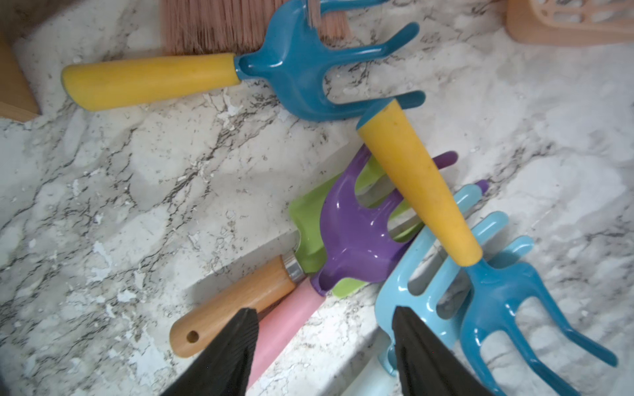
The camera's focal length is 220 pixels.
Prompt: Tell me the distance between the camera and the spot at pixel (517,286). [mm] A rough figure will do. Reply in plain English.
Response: I'd estimate 141mm.

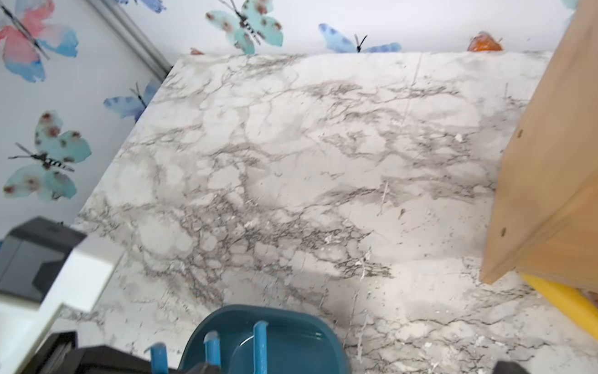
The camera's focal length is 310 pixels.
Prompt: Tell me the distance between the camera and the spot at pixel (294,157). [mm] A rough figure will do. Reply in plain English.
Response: I'd estimate 456mm.

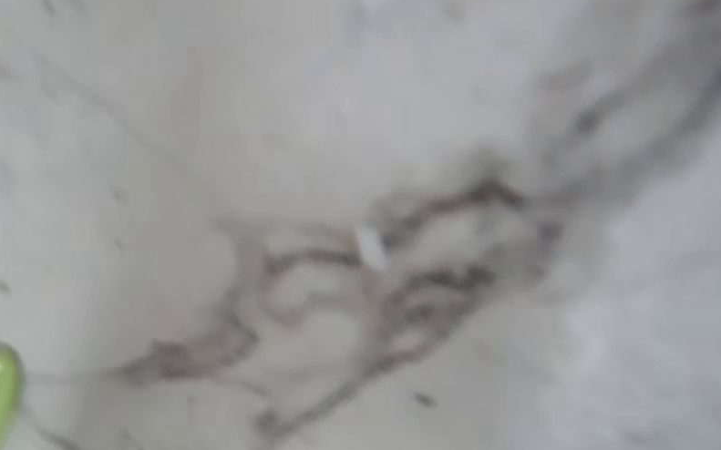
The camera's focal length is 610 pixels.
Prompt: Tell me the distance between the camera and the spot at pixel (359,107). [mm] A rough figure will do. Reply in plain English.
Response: I'd estimate 73mm.

